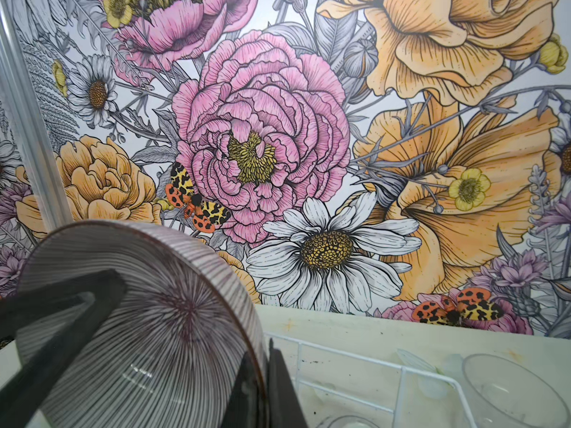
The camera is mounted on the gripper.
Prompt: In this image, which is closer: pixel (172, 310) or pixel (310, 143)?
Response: pixel (172, 310)

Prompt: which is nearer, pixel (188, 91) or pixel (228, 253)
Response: pixel (188, 91)

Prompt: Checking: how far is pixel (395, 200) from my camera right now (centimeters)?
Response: about 46cm

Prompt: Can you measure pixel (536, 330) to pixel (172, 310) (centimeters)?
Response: about 67cm

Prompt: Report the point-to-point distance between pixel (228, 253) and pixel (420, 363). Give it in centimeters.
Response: about 40cm

